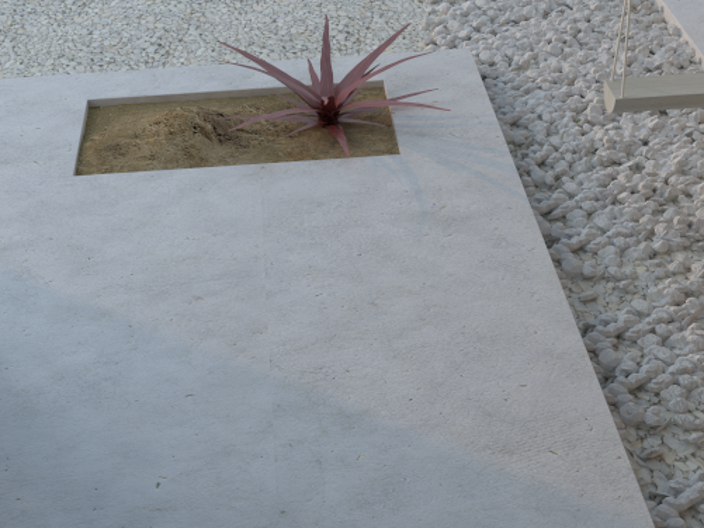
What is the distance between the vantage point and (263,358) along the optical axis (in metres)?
3.05

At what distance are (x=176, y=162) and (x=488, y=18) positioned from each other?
1.70 m

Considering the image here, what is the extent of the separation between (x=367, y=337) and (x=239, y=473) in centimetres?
58

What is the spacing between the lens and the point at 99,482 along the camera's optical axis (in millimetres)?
2676

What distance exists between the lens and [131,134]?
4.09m

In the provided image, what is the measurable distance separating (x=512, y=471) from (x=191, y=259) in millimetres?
1199

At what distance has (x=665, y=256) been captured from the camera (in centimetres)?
361

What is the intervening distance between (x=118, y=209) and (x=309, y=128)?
775 mm

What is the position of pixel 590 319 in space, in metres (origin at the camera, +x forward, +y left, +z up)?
(3.35, -0.64, -0.15)

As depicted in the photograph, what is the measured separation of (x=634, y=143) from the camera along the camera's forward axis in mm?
4134

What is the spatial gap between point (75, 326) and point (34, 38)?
2262 millimetres

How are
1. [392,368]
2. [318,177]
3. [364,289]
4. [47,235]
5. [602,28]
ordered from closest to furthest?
[392,368] → [364,289] → [47,235] → [318,177] → [602,28]

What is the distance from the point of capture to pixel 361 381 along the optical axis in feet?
9.73

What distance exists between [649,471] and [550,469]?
0.30 m

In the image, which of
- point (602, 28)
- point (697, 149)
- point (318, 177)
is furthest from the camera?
point (602, 28)

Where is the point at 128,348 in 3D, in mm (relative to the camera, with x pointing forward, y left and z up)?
(3098, 561, -212)

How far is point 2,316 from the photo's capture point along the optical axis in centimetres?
323

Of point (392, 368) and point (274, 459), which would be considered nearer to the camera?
point (274, 459)

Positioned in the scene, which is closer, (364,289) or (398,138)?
(364,289)

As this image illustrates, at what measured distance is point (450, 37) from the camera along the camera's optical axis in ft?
16.1

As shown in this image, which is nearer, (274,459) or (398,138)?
(274,459)

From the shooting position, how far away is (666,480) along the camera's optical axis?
2.81 metres

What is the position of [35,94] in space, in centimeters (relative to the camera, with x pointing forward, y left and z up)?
(439, 110, 58)
